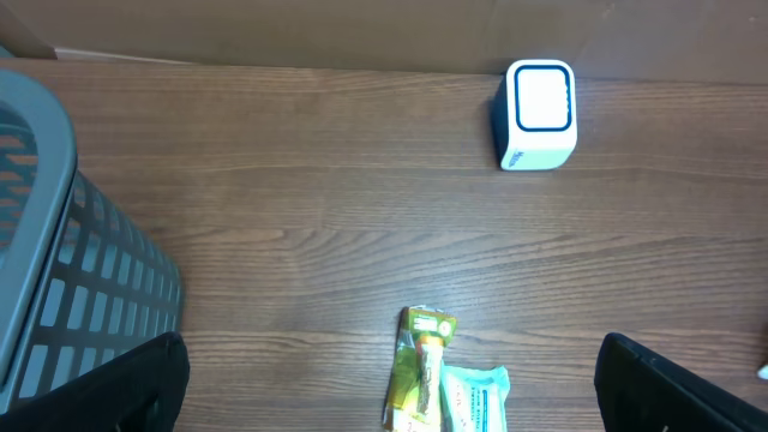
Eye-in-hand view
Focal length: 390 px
Compute the x-y correction (tool frame, no approach) needed to point the gripper at the teal wipes packet.
1: left by 9 centimetres and down by 27 centimetres
2: right by 9 centimetres and down by 27 centimetres
3: left by 9 centimetres and up by 27 centimetres
4: right by 9 centimetres and up by 27 centimetres
Answer: 2
What's the left-right separation from the fingertips to the grey basket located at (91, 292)?
1: right by 20 centimetres
2: left by 20 centimetres
Answer: 2
What's the camera depth reading for the grey basket?
1: 15 centimetres
2: 26 centimetres
3: 43 centimetres
Answer: 2
